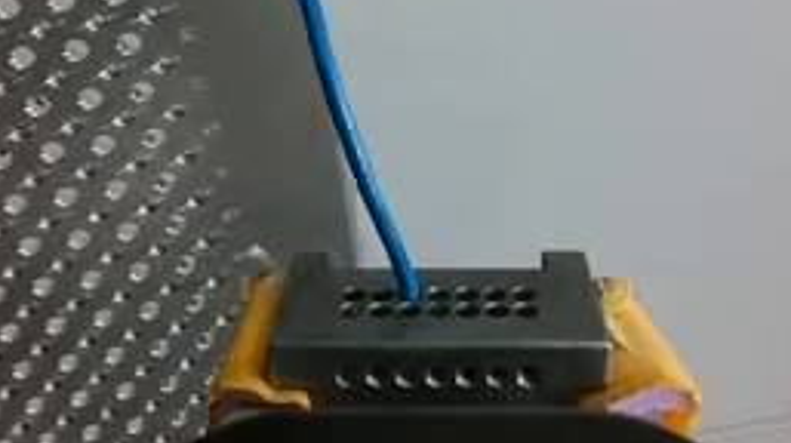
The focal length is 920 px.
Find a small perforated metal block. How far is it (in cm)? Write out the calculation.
Pixel: (497, 343)
Edges: (278, 329), (604, 329)
Apparent size = 604 - 278 = 326 px
Real size: about 4.0 cm
Distance = focal length * real size / apparent size = 920 * 4.0 / 326 = 11.3 cm
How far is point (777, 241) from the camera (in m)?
1.24
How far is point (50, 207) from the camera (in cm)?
38.2
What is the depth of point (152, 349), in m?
0.42
